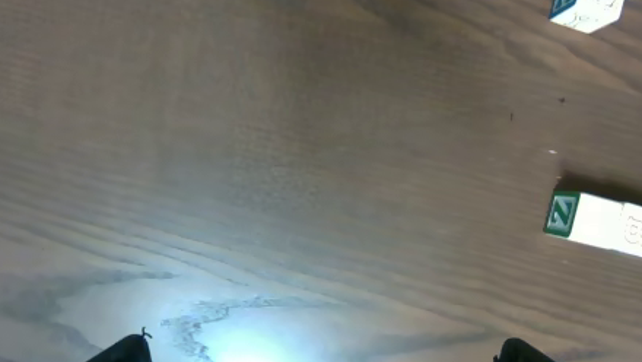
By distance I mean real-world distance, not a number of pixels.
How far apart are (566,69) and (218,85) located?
0.764 ft

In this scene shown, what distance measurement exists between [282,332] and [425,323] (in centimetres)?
9.5

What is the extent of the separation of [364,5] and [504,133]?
12.5cm

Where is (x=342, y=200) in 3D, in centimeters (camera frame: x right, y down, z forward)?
(1.4, 1.3, 30.6)

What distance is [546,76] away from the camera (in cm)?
32.0

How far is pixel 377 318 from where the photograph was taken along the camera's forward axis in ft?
1.017

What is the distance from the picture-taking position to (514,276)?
31.9 cm

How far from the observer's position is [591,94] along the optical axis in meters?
0.323

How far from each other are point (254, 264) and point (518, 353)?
23.0 cm

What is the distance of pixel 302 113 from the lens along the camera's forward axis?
0.303 m

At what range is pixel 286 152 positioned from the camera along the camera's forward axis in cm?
30.2

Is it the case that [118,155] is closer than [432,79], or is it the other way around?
[118,155]

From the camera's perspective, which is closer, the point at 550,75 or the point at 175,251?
the point at 175,251

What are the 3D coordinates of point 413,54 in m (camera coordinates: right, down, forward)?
(0.060, -0.082, 0.310)

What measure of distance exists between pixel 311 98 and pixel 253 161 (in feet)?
0.178

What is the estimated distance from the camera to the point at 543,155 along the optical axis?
0.320 meters

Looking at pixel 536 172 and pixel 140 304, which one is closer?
pixel 140 304

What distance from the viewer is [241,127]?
299 millimetres

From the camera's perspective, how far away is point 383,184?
1.014ft

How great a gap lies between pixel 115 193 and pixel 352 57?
171mm

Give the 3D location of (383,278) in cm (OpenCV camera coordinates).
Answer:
(4.1, 6.4, 31.0)
